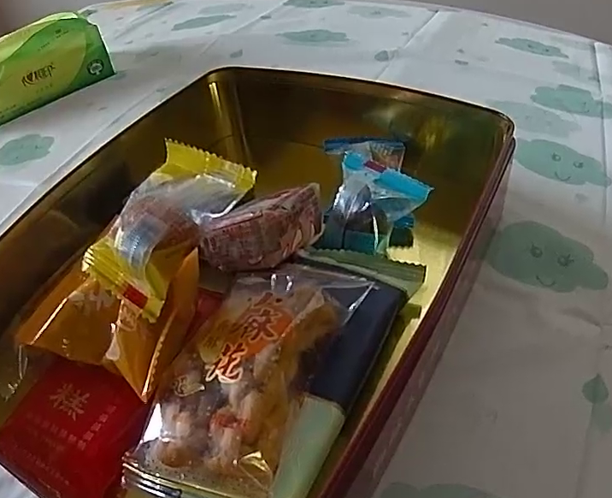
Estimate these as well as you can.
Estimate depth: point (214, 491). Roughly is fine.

From the lens, point (214, 491) is about 13 cm away.

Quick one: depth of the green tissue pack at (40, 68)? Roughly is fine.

The distance from the camera to the green tissue pack at (40, 68) is 41 cm.

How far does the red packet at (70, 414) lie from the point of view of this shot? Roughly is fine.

The red packet at (70, 414) lies at roughly 17 cm from the camera.

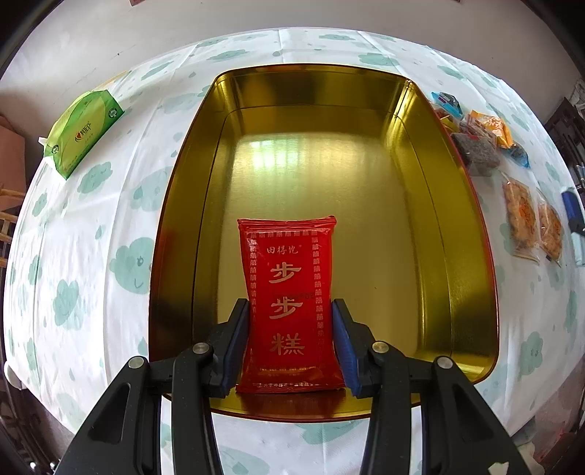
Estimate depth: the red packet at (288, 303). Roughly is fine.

From the lens, the red packet at (288, 303) is about 11 cm away.

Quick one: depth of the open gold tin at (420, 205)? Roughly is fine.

The distance from the camera to the open gold tin at (420, 205) is 15 cm.

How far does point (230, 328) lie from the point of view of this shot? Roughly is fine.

Point (230, 328) lies at roughly 9 cm from the camera.

